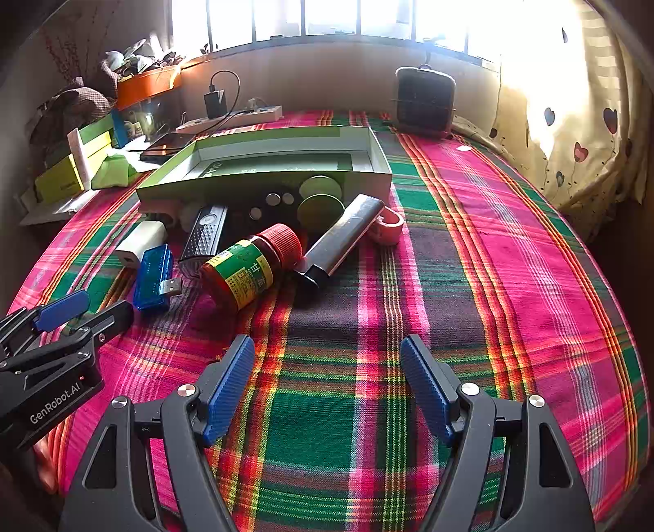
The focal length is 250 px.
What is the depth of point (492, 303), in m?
0.137
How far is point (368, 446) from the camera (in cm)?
8.9
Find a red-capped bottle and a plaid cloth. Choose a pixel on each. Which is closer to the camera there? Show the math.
Red-capped bottle: pixel (248, 267), depth ≈ 12.5 cm
Plaid cloth: pixel (328, 444), depth ≈ 9.0 cm
Depths: 9.0 < 12.5
Answer: plaid cloth
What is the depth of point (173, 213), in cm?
18.8
